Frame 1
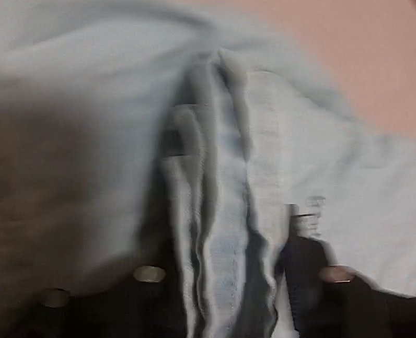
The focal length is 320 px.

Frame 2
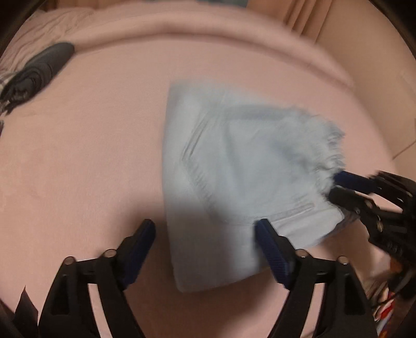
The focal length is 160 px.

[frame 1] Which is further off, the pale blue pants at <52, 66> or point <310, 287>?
Farther: the pale blue pants at <52, 66>

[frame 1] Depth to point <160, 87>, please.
It's 0.120 m away.

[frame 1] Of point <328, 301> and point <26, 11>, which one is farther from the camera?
The more distant is point <26, 11>.

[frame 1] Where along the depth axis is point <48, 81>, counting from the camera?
0.099 m or so.

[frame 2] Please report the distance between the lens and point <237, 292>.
Approximately 0.107 m.

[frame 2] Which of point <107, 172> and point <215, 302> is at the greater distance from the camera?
Point <107, 172>, it's more distant.

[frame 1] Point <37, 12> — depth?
I'd estimate 0.099 m.

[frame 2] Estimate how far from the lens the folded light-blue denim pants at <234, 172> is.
It's about 0.136 m away.

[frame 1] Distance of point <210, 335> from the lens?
0.087 m, roughly.

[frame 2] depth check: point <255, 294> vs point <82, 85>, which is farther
Farther: point <82, 85>

